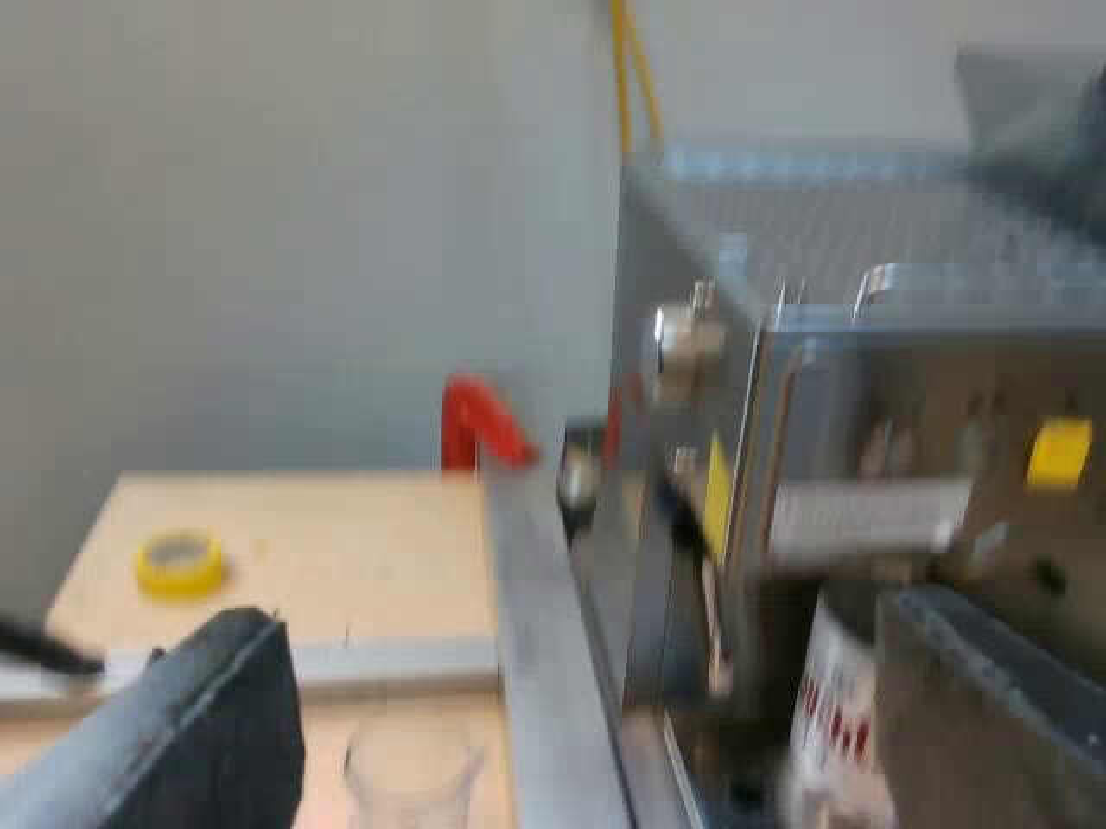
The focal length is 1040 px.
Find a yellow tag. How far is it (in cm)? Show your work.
Location: (1061, 444)
Edges: (1048, 488), (1070, 419)
Span in the image = √((1070 - 1048)² + (488 - 419)²) = 72 px
Real span ≈ 2.5 cm
Distance = focal length × real span / span in the image = 1040 × 2.5 / 72 = 36.1 cm
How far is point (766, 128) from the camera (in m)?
0.936
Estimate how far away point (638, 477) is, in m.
0.500
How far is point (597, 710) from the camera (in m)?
0.547
